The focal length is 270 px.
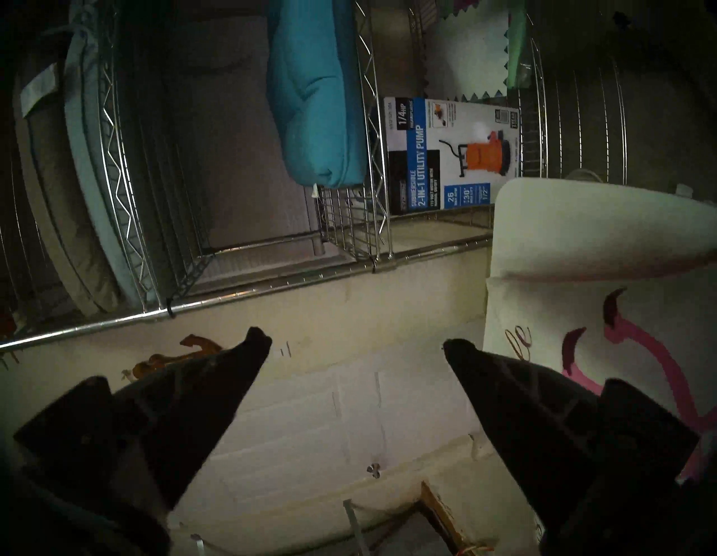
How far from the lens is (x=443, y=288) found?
3.805ft

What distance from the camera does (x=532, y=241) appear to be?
1.263 feet

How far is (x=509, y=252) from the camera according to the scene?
43.3 centimetres

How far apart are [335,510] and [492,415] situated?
1.778 meters

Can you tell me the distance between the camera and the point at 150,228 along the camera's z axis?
412 mm

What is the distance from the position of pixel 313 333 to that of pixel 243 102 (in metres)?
0.822

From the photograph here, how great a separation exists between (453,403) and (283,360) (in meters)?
0.991

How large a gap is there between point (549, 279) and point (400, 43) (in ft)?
3.036

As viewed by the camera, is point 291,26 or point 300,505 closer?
point 291,26

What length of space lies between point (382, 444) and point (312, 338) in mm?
773

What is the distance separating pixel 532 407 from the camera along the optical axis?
0.065 metres

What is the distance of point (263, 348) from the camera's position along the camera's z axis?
0.354 feet

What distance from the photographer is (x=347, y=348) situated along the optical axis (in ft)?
3.541

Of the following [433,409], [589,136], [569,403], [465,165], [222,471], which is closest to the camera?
[569,403]

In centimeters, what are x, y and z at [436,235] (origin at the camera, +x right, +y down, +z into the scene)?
(31.9, -16.0, 107.1)

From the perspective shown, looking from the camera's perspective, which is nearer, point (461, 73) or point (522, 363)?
point (522, 363)

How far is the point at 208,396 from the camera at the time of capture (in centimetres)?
7.6

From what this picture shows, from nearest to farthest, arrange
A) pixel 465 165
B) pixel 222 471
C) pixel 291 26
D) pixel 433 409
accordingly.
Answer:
pixel 291 26 < pixel 465 165 < pixel 222 471 < pixel 433 409

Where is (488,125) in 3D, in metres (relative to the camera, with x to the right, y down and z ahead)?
(0.260, -0.296, 0.500)

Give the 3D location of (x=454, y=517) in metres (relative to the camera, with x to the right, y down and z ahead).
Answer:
(0.515, 1.273, 1.223)

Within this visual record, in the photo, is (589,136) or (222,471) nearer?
(589,136)

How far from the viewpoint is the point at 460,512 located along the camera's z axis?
1238 mm

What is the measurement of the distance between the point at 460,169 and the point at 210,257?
2.195 feet
